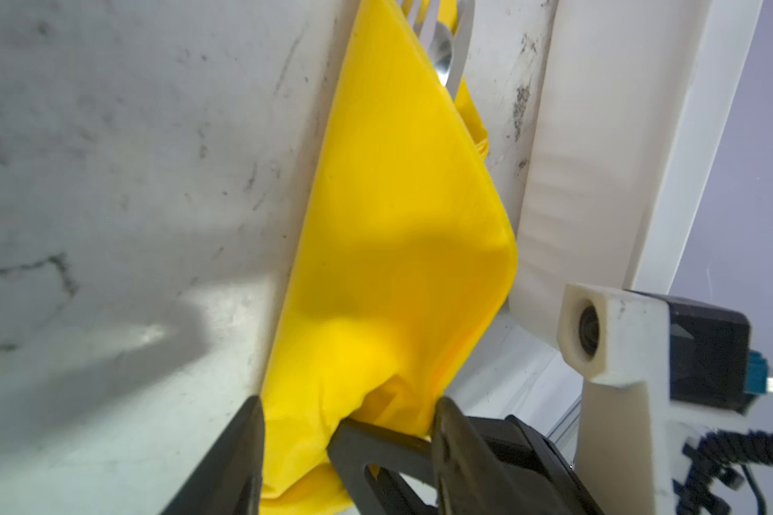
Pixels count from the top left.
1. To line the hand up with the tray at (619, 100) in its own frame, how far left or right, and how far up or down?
right 4.9 inches, up 2.4 inches
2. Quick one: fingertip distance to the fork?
4.7 inches
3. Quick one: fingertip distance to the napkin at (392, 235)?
2.0 inches
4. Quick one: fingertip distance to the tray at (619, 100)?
6.8 inches
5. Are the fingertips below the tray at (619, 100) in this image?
yes
